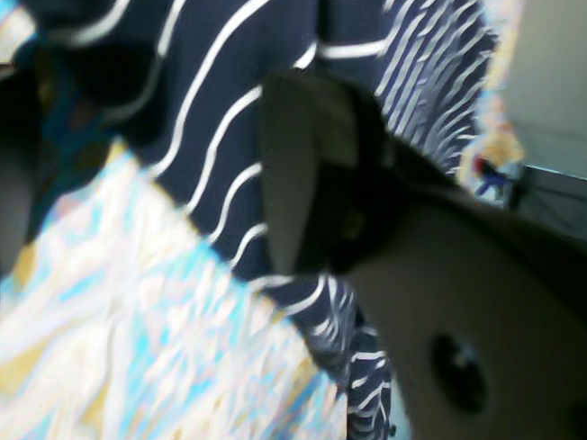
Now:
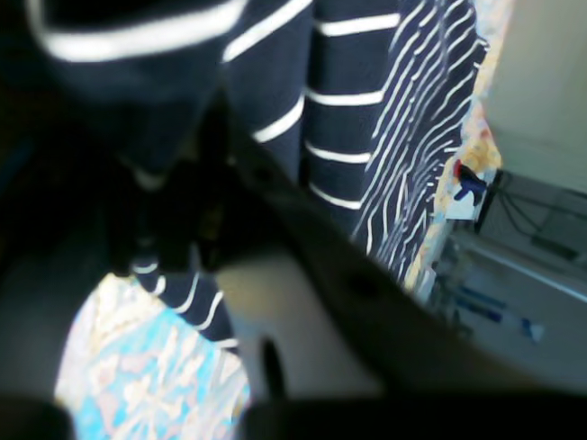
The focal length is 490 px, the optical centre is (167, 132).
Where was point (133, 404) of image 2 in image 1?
[175, 331]
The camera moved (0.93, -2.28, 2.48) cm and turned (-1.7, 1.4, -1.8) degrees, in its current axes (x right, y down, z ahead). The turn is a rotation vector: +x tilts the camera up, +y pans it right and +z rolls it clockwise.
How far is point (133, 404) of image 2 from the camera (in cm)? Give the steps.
Same point in image 1: (175, 331)
Lens distortion: small
With the camera's turn undone = (175, 331) rotated by (1.7, -1.4, 1.8) degrees = (157, 314)
Parallax in y = 314 - 404 = -90 px
Pixels from centre = 314 - 132 = 182 px
Depth = (focal length × move down - pixels from centre × move ahead) / parallax = (490 × (-2.28) - 182 × 2.48) / (-90) = (-1117.2 - 451.36) / (-90) = -1568.56 / (-90) = 17.4 cm
